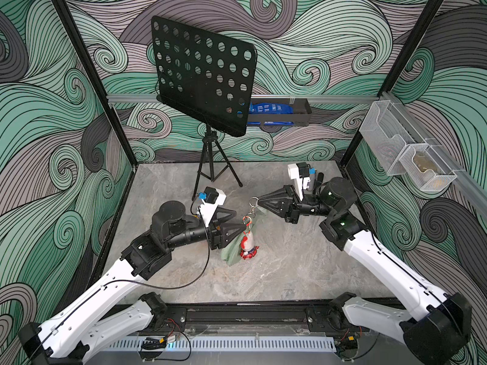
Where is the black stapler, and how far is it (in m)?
(319, 180), 1.103 m
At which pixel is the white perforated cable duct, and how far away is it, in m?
(315, 343), 0.709 m
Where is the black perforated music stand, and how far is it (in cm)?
(210, 77), 68.2 cm
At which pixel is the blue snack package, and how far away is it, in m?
(261, 108), 0.938 m
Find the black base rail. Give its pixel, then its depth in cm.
(287, 317), 75.9 cm
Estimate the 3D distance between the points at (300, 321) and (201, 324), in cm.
33.7
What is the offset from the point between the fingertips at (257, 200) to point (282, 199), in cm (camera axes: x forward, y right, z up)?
-2.7, 6.1, 0.3
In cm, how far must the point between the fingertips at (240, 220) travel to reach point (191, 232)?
14.2
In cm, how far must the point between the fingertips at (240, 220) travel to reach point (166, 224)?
21.6
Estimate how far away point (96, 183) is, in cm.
93.0
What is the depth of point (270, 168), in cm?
121.6
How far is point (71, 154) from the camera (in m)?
0.787
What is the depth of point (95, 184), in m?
0.924
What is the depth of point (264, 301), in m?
0.793
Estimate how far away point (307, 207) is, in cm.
56.0
